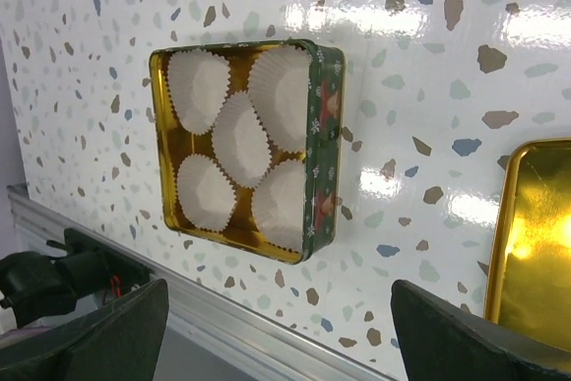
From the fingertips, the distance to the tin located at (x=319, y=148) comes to 0.173 metres.
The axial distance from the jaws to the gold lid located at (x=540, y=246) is 0.083 metres.
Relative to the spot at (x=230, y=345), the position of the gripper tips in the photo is higher.
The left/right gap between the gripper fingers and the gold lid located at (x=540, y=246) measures 0.177 metres to the right.
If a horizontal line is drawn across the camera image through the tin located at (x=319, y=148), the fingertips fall below it.
